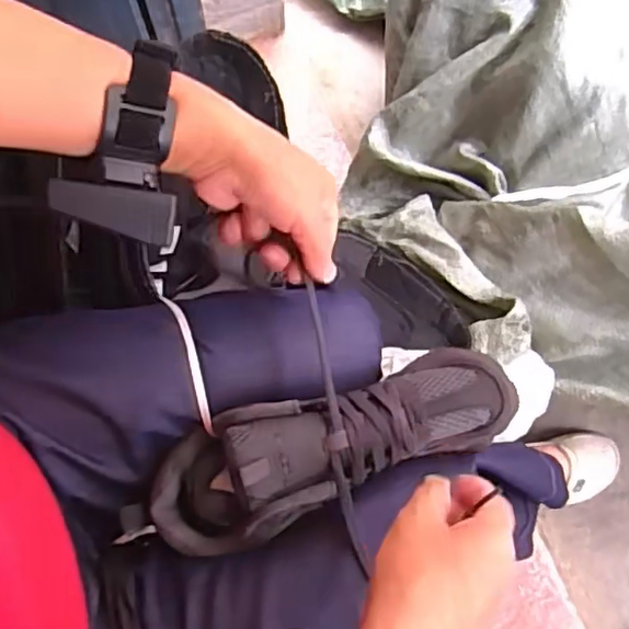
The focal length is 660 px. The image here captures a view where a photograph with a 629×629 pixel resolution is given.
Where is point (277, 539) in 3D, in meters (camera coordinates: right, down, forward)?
(-0.024, 0.149, 0.440)

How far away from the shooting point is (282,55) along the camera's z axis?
1.11m

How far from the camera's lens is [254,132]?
367mm

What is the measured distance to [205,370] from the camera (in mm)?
452

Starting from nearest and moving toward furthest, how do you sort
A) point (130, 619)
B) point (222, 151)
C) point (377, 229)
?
point (222, 151) < point (130, 619) < point (377, 229)

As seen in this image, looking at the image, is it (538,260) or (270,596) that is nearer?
(270,596)

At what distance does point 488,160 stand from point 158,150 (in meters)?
0.61

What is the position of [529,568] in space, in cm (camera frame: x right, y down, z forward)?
(26.8, 31.5, 82.6)

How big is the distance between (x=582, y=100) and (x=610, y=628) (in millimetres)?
644

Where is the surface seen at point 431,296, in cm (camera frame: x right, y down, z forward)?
(13.7, -2.1, 78.0)

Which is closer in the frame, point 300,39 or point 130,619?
point 130,619

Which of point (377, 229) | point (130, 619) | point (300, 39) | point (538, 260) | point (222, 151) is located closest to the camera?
point (222, 151)

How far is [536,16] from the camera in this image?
77.8cm

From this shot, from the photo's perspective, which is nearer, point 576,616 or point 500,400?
point 500,400

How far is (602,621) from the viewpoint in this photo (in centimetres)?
82.4

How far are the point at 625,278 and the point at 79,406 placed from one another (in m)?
0.60

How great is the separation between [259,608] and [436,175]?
2.084 feet

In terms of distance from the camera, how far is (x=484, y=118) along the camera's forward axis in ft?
2.91

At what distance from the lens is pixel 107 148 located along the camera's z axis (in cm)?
34.7

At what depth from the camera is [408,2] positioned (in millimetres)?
853

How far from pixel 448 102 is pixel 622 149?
0.745 ft

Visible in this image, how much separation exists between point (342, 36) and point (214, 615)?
3.225 feet

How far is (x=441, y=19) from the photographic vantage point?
83.4 centimetres
